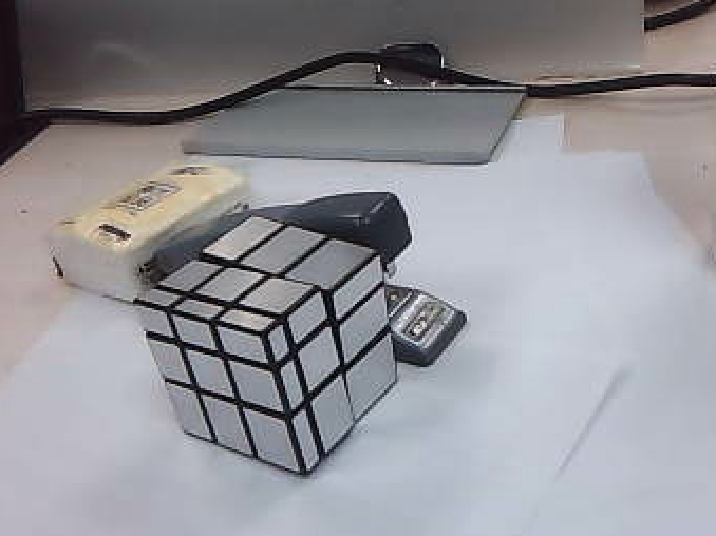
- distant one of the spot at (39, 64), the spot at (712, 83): spot at (39, 64)
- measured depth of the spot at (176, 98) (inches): 25.3
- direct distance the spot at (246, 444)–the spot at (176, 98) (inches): 14.5
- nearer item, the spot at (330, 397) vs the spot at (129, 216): spot at (330, 397)
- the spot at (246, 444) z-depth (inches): 12.9
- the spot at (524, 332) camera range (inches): 14.4
